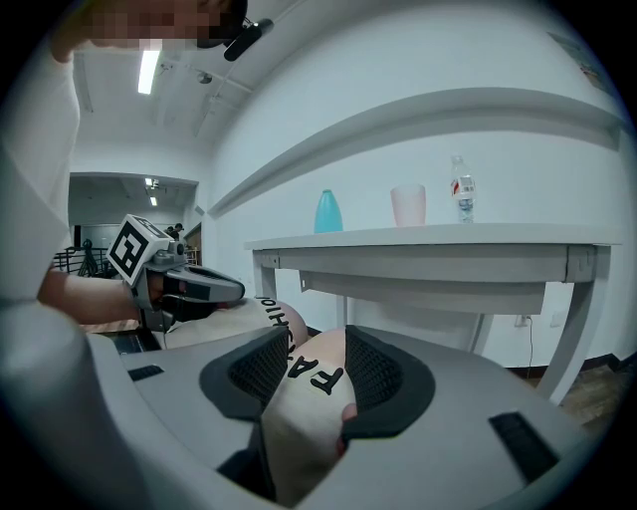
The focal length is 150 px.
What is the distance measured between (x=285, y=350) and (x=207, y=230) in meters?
3.43

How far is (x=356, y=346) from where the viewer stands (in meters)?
0.09

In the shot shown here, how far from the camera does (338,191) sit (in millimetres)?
959

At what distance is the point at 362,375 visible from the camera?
7.9 cm

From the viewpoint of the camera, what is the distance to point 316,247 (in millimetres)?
300

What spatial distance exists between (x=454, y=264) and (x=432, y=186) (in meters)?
0.70

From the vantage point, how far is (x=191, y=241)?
3.92 meters

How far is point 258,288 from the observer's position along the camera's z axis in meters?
0.45

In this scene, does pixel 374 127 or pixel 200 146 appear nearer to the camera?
pixel 374 127

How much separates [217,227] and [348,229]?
268.2cm

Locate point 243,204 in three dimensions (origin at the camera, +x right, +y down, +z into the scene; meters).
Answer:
(-0.960, -0.650, 1.836)

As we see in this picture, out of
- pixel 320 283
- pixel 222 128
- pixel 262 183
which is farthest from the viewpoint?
pixel 222 128

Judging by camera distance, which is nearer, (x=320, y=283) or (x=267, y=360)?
(x=267, y=360)

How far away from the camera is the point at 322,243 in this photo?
26.0cm

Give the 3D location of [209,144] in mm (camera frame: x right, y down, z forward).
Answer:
(-2441, -2505, 2575)

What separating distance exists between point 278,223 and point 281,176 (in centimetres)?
46.1

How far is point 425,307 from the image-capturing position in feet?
0.72
